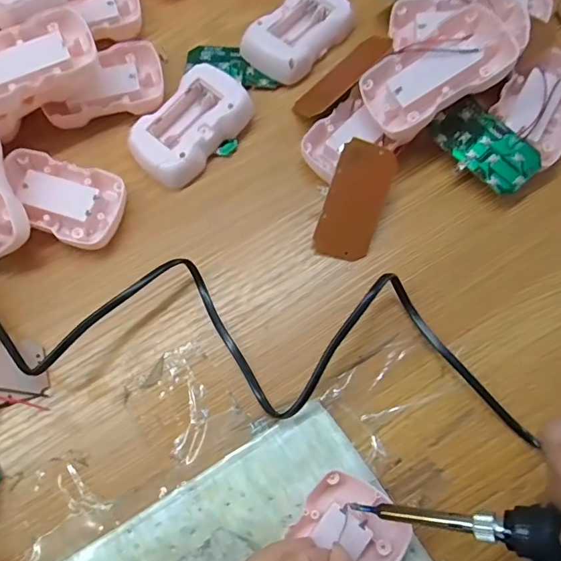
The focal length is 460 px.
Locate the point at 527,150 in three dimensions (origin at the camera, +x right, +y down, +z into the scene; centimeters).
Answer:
(16.2, -8.2, 32.9)

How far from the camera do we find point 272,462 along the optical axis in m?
0.25

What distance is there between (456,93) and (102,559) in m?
0.35

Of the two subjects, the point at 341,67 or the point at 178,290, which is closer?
the point at 178,290

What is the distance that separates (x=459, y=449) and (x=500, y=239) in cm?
14.5

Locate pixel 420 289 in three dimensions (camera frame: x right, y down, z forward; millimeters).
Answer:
(91, 9, 309)

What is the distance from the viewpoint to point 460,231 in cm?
32.6

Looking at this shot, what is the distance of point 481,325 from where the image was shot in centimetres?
30.2

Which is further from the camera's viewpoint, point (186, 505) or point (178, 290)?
point (178, 290)

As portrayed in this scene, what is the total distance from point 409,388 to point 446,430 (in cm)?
3.2

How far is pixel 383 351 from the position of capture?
292 millimetres

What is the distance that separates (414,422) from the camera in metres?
0.27

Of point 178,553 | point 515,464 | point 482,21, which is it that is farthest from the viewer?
point 482,21

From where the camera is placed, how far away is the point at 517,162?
0.33 meters

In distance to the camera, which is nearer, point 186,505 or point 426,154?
point 186,505

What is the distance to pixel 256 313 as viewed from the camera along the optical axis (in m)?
0.30

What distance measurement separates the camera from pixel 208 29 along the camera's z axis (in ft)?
1.29

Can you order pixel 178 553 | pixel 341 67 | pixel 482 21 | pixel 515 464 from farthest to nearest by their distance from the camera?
pixel 341 67, pixel 482 21, pixel 515 464, pixel 178 553

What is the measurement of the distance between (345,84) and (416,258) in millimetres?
132

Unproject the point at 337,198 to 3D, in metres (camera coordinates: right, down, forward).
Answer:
(0.036, -0.051, 0.315)

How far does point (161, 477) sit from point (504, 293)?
24.8 cm

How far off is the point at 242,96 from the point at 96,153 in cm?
11.2

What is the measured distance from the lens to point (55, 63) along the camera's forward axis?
12.24 inches
